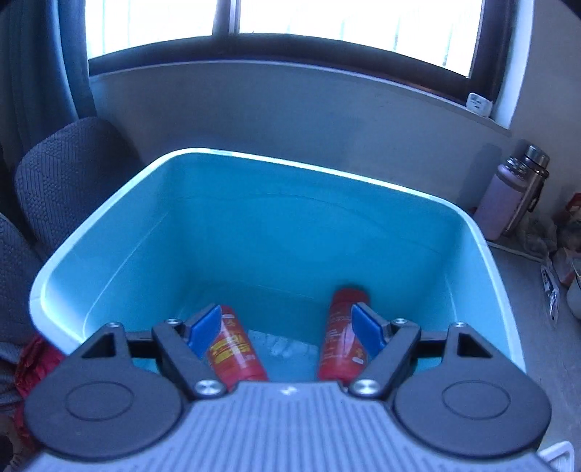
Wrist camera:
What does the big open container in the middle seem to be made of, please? It seems to be made of smooth plastic.
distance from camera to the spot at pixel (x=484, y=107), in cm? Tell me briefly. Depth: 43.7 centimeters.
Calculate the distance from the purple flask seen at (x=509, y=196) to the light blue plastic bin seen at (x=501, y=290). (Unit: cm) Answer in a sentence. They're about 42.9 centimeters apart.
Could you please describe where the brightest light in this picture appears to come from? The brightest light comes in through the window at the top of the picture.
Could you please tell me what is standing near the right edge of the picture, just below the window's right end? A purple flask with a dark lid
